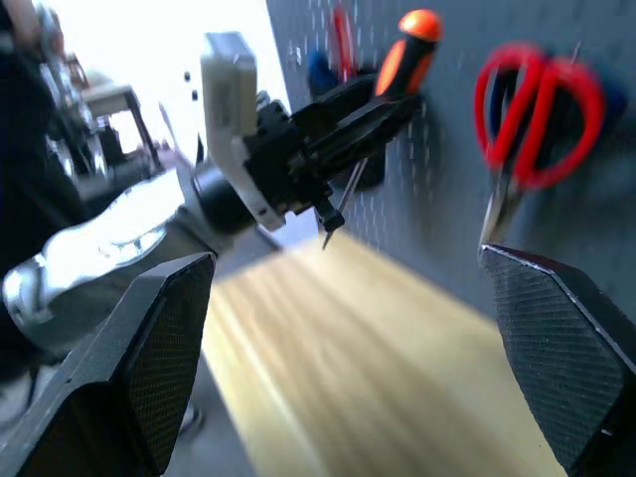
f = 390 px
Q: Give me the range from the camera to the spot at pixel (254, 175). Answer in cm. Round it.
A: Maybe 22 centimeters.
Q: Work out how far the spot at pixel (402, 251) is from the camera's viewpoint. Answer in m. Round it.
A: Depth: 0.57 meters.
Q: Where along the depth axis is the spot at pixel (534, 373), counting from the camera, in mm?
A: About 80 millimeters.
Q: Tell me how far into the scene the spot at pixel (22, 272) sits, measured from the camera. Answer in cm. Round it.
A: Close to 24 centimeters.
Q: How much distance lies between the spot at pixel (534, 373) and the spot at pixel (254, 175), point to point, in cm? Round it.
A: About 17 centimeters.
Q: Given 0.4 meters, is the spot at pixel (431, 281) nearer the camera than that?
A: No.
